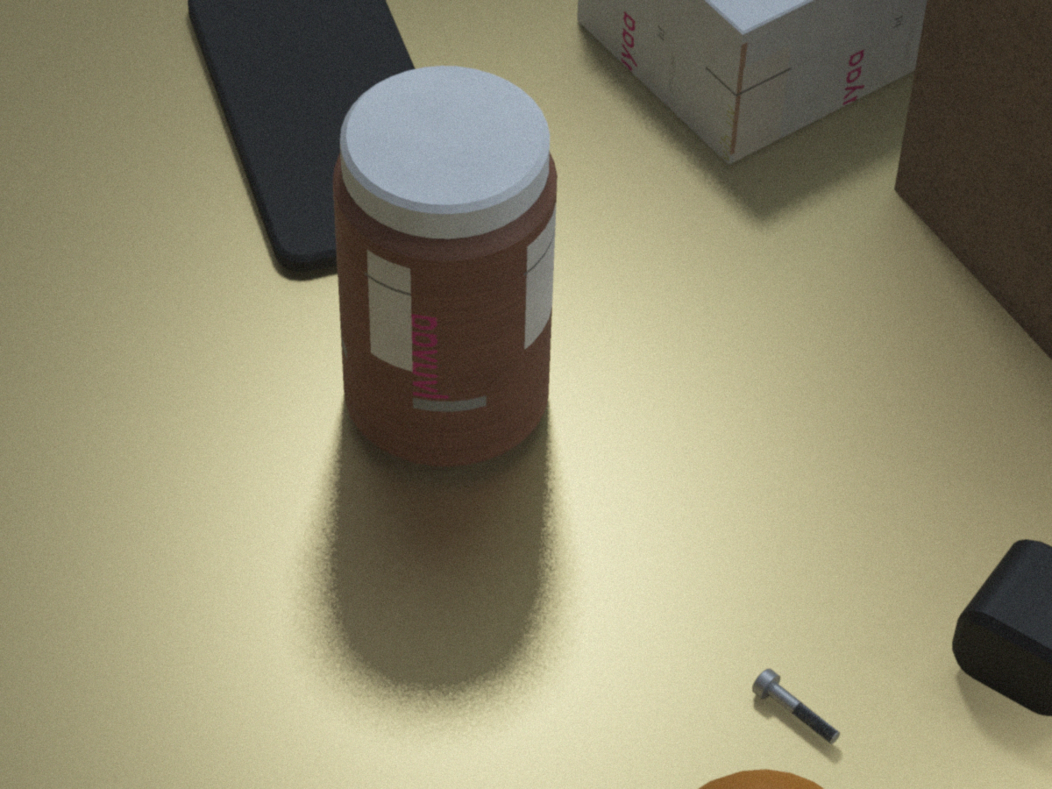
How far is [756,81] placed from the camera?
1.001 meters

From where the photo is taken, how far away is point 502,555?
35.71 inches

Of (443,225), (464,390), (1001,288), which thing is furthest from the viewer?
(1001,288)

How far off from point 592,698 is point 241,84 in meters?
0.302

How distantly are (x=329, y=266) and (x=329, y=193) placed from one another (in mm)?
31

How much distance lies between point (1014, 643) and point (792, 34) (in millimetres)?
260

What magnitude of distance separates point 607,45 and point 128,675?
33.7 centimetres

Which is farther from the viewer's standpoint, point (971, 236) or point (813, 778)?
point (971, 236)

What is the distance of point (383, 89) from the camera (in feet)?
2.837

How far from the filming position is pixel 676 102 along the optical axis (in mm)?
1038

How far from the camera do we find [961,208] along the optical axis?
0.982 meters

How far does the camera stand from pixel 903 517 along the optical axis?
920 mm

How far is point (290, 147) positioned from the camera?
3.337 feet

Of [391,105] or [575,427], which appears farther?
[575,427]

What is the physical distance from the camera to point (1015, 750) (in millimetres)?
861

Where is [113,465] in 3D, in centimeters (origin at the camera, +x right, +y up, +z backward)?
(-14.1, -2.4, -92.9)

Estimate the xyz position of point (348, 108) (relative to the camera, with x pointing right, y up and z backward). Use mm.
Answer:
(-67, 108, -1031)
